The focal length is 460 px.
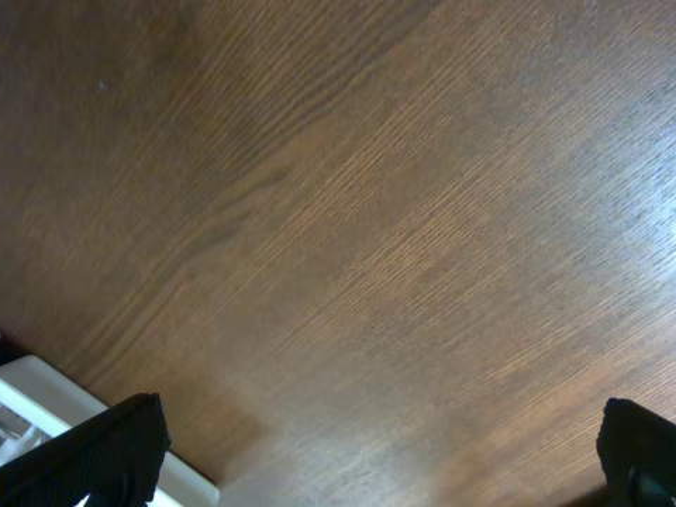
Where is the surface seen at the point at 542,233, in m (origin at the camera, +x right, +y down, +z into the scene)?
(0.117, -0.012, 0.250)

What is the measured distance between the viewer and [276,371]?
32.6 centimetres

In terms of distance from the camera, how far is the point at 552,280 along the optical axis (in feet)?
0.851

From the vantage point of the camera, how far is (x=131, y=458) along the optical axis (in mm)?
87

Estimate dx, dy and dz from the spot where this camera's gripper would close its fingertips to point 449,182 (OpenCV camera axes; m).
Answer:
(0.054, -0.074, 0.155)

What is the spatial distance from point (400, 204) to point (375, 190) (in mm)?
17

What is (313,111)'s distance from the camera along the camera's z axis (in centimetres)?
24.9

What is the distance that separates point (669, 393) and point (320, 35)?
0.991ft

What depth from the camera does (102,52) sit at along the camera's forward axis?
0.260 meters

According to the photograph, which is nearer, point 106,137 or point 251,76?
point 251,76

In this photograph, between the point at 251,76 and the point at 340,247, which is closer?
the point at 251,76

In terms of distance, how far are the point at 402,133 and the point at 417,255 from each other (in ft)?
0.238

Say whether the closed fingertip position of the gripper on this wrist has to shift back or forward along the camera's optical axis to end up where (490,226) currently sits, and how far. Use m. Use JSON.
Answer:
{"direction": "forward", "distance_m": 0.160}

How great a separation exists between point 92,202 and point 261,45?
149 millimetres

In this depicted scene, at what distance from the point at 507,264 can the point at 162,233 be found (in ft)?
0.701

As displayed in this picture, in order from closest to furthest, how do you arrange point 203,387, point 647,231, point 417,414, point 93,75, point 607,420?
point 607,420
point 647,231
point 93,75
point 417,414
point 203,387

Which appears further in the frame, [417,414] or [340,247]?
[417,414]

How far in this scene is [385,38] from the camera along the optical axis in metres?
0.228

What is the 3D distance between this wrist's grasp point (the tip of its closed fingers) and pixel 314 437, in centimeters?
27.1

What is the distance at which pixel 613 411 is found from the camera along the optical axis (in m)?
0.085

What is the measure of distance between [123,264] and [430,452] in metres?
0.251

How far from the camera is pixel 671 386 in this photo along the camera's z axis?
272mm

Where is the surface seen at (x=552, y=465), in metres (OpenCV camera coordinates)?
(0.154, 0.152, 0.313)

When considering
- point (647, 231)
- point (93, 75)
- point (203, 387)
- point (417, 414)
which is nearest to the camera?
point (647, 231)

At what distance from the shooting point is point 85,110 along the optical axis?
0.276 metres

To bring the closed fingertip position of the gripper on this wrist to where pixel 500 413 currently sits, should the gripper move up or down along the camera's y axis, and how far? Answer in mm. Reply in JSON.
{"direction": "down", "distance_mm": 75}

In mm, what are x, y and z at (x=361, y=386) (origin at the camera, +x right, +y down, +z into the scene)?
(17, 92, 317)
